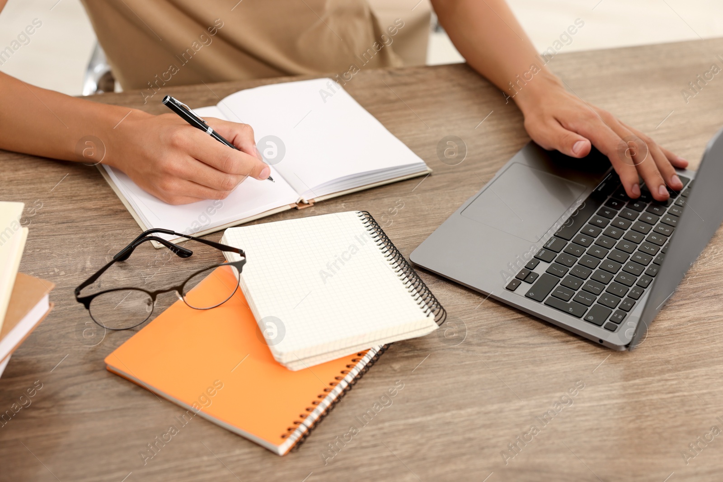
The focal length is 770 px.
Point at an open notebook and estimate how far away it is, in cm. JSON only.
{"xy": [303, 165], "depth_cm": 75.6}
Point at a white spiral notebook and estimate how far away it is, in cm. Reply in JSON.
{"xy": [329, 287], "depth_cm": 60.7}
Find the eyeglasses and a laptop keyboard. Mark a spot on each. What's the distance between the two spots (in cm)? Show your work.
Eyeglasses: pixel (144, 300), depth ~ 62.6 cm
Laptop keyboard: pixel (603, 254), depth ~ 68.1 cm
Difference in the image plane ~ 39.3 cm
Depth difference = 68.1 - 62.6 = 5.5 cm
Total distance = sqrt(difference in the image plane**2 + depth difference**2) = sqrt(39.3**2 + 5.5**2) = 39.7 cm
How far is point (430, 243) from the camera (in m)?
0.687
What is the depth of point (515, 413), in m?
0.562
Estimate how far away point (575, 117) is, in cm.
81.5
